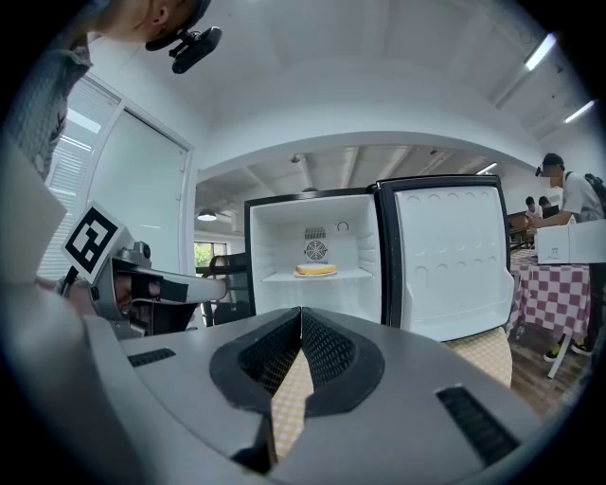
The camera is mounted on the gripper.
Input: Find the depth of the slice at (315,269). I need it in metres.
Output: roughly 0.439m
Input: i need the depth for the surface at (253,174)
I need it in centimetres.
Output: roughly 324.8cm
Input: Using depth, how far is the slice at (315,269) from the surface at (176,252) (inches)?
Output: roughly 56.2in
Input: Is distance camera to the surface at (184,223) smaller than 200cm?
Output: yes
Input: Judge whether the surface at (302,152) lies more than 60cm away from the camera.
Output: yes
